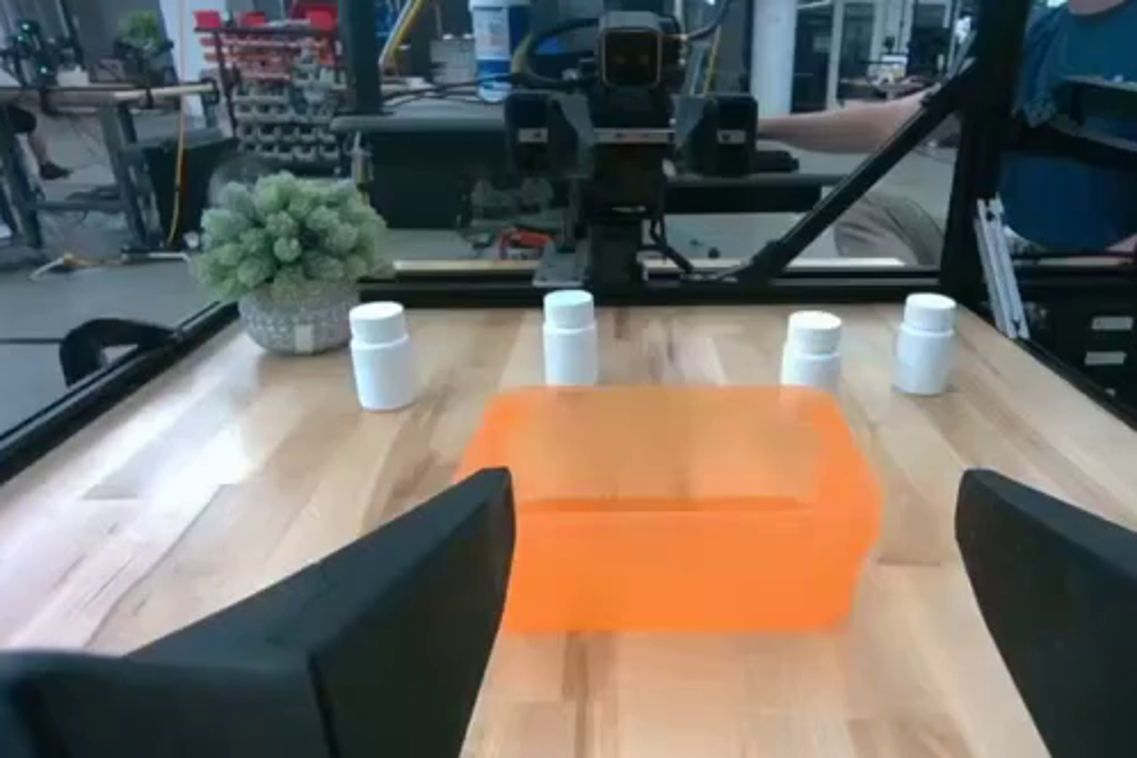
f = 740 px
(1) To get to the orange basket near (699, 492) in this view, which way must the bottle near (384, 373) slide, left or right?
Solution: right
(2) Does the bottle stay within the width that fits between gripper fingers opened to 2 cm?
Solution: No.
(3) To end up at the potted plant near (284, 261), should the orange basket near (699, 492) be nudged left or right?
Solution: left
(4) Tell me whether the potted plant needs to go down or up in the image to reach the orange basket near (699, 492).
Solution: down
